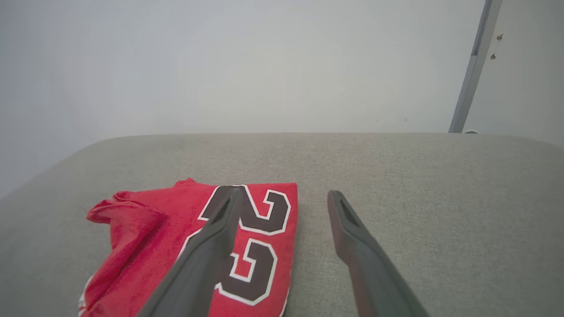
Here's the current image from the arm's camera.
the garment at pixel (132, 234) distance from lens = 18.2 cm.
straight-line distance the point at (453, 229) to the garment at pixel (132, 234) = 29.3 cm.
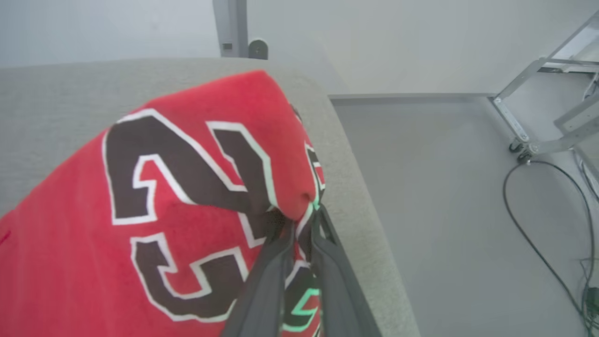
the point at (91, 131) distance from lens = 21.2 cm.
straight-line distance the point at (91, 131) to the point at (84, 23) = 27.6 cm.
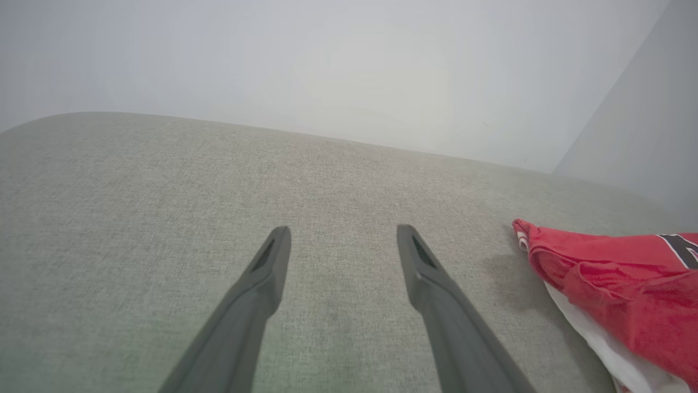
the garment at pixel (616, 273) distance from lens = 16.8 cm.
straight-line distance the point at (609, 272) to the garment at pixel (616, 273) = 0.6 cm.
